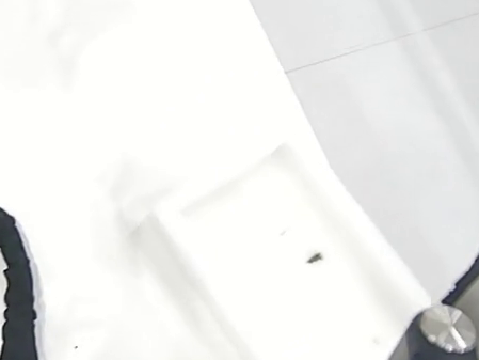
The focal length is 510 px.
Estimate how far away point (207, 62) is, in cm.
53.5
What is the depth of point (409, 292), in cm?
44.3
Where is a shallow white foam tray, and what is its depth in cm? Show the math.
Pixel: (306, 291)
Edges: (228, 345), (384, 240)
Size in the image = sqrt((384 - 228)^2 + (345 - 240)^2) = 188 px
Real size: about 16.6 cm
Distance = focal length * real size / size in the image = 510 * 16.6 / 188 = 45.0 cm
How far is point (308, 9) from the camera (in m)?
1.275
